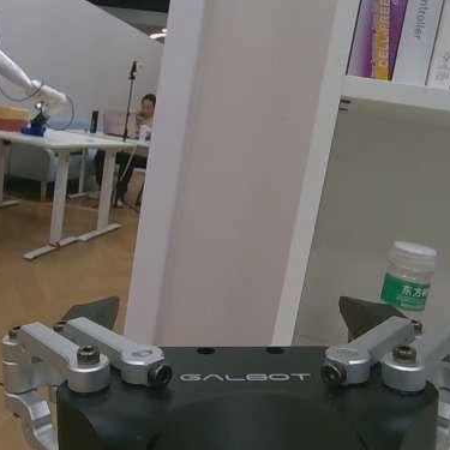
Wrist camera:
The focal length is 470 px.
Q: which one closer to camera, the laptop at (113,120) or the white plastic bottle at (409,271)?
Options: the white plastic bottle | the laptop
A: the white plastic bottle
